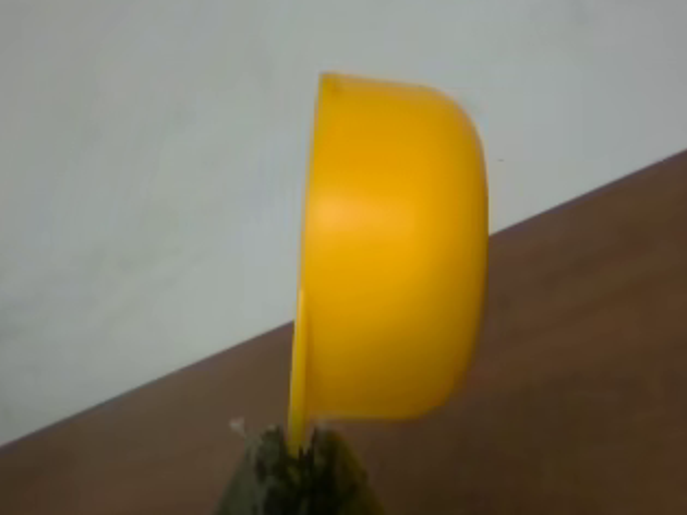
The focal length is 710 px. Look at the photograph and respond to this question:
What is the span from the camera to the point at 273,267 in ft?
1.881

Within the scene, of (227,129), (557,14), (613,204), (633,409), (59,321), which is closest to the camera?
(633,409)

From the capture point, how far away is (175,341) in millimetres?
643

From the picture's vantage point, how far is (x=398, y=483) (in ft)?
1.344

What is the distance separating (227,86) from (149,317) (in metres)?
0.244

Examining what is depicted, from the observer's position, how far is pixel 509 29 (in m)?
0.433

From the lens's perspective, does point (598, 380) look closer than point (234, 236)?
Yes

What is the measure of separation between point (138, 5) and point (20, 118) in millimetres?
142

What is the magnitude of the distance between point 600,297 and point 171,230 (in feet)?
1.066

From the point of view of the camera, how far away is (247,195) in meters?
0.534

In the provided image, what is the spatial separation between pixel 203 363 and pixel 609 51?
16.73 inches

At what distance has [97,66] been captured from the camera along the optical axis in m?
0.485

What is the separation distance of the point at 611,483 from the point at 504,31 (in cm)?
26.2

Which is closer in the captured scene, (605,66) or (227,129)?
(605,66)

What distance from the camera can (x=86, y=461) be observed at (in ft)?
2.112

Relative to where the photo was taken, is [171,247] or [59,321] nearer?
[171,247]

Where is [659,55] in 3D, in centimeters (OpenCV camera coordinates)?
(19.2, -12.3, 43.1)

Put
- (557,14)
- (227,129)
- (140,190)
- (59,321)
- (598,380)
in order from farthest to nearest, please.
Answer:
(59,321) > (140,190) > (227,129) > (557,14) > (598,380)

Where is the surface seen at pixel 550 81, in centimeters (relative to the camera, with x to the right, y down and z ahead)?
(13.1, -11.2, 44.9)

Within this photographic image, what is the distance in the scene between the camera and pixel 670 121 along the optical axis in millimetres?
455

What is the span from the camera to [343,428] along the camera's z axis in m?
0.470

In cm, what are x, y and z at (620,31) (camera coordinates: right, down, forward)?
(16.6, -13.6, 42.5)

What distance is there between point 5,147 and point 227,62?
0.204m
